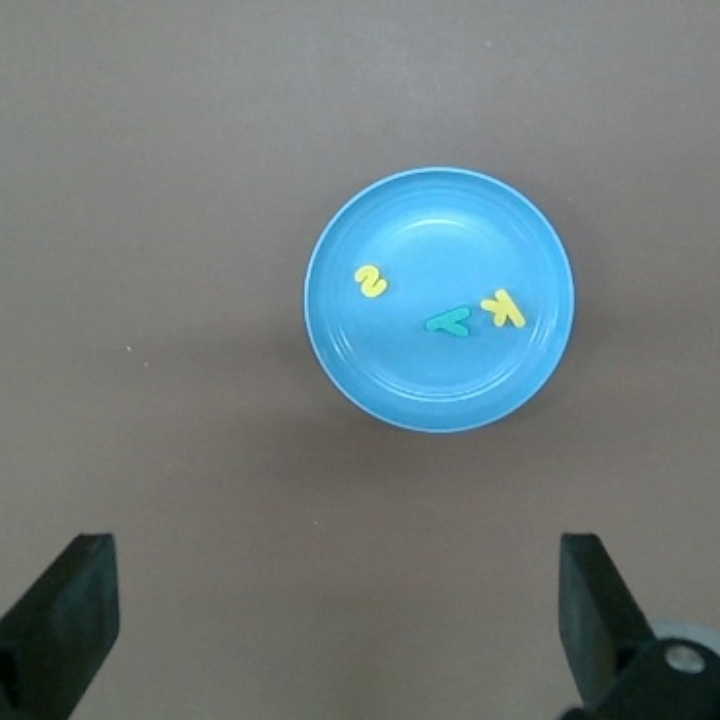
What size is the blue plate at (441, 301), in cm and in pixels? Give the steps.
Physical size ≈ 19.6 cm
Edges: (305, 299), (573, 299)
Size in pixels = 573 − 305 = 268 px
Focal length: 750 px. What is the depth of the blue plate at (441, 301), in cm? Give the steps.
Distance from the camera = focal length × physical size ÷ size in pixels = 750 × 19.6 ÷ 268 = 54.9 cm
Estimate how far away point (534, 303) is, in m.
0.565
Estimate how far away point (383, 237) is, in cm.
56.6
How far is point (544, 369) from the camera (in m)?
0.555
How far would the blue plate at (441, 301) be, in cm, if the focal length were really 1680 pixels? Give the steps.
Distance from the camera = focal length × physical size ÷ size in pixels = 1680 × 19.6 ÷ 268 = 122.9 cm
